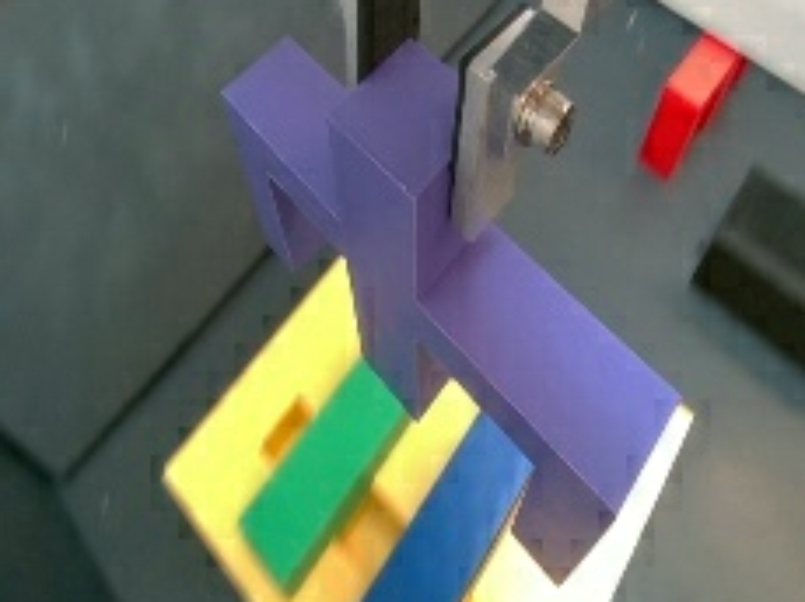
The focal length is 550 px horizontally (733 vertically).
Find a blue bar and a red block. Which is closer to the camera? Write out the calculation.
Blue bar: at (439, 551), depth ≈ 27.9 cm
Red block: at (691, 103), depth ≈ 42.8 cm
Compare the depths: 27.9 < 42.8
Closer: blue bar
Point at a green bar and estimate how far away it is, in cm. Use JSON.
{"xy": [323, 474], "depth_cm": 29.7}
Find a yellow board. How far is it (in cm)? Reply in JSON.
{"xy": [236, 425], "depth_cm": 33.8}
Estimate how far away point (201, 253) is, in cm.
42.0
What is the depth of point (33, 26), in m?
0.36
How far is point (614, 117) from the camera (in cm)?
51.2
